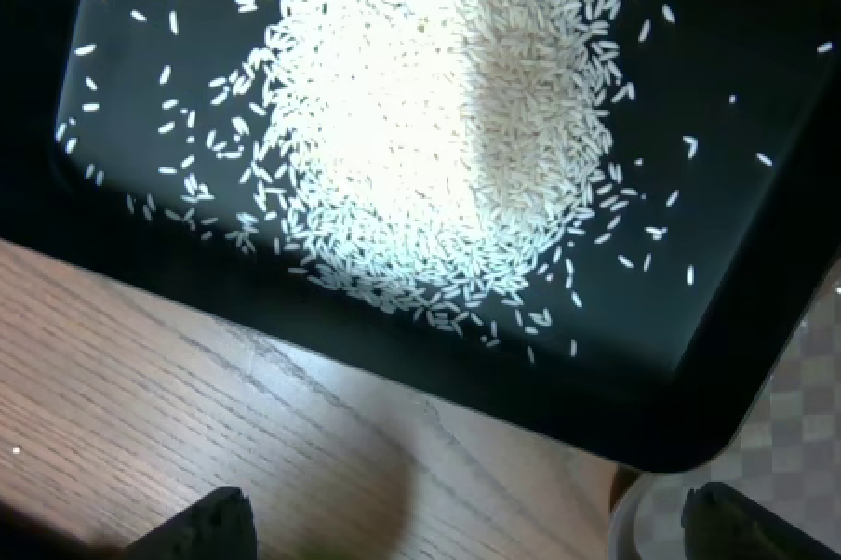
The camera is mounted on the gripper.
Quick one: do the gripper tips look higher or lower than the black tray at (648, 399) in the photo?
Lower.
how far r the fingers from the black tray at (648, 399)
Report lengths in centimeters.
16.1 centimeters.
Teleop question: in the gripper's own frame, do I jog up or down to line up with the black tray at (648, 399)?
Down.
